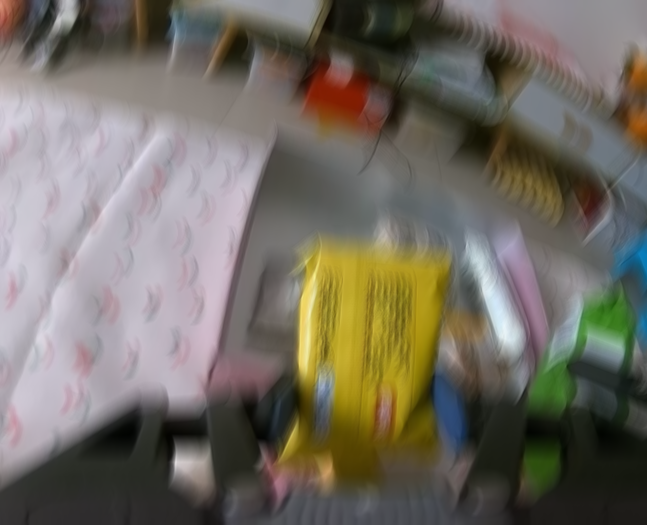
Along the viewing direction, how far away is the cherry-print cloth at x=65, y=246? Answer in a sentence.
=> The camera depth at the cherry-print cloth at x=65, y=246 is 24.4 cm.
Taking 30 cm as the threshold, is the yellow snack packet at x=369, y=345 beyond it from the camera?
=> No
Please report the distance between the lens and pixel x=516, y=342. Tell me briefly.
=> Pixel x=516, y=342 sits 28.1 cm from the camera.
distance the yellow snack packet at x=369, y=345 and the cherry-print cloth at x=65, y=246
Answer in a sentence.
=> Measured in 3D, the distance from the yellow snack packet at x=369, y=345 to the cherry-print cloth at x=65, y=246 is 22.6 cm.
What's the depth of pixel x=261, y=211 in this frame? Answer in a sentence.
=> Judging by eye, pixel x=261, y=211 is 32.1 cm from the camera.
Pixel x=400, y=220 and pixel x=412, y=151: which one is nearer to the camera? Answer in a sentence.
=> In the depth comparison of pixel x=400, y=220 and pixel x=412, y=151, the closer one is pixel x=400, y=220.
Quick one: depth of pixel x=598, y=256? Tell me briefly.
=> The distance from the camera to pixel x=598, y=256 is 119.4 cm.
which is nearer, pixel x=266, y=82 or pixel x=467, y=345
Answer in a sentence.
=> Comparing how far pixel x=266, y=82 and pixel x=467, y=345 are from the camera, the nearer is pixel x=467, y=345.
